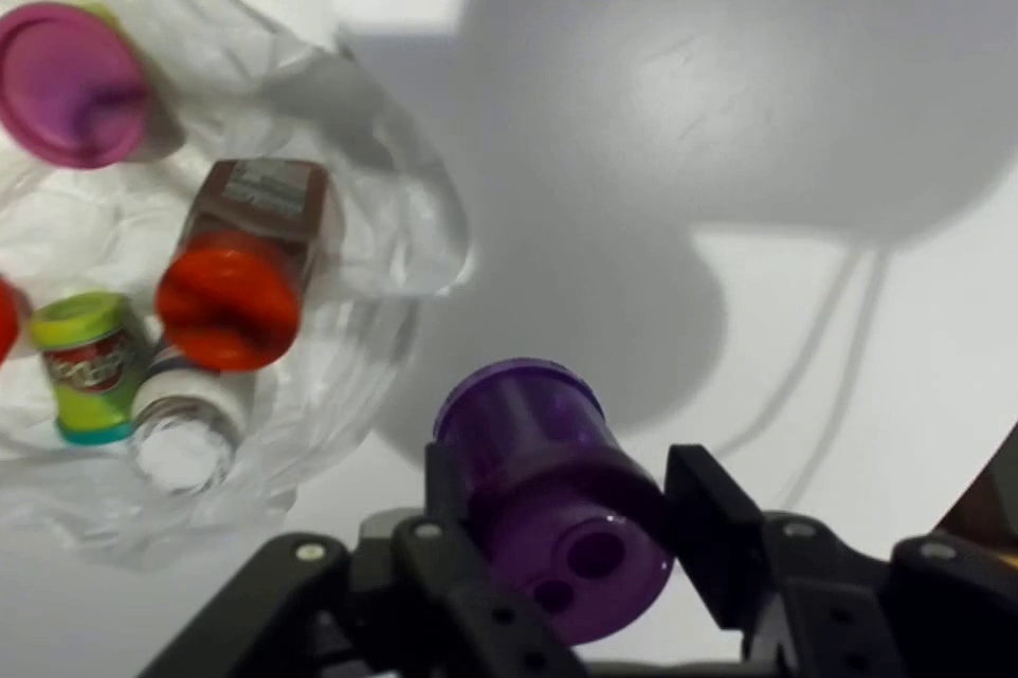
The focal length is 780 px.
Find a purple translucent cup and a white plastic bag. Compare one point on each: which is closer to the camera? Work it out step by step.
Purple translucent cup: at (525, 424), depth ≈ 16.5 cm
White plastic bag: at (340, 107), depth ≈ 26.8 cm
Depths: 16.5 < 26.8
Closer to the camera: purple translucent cup
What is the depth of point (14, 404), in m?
0.370
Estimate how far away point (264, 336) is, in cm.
24.3
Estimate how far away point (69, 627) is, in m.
0.490
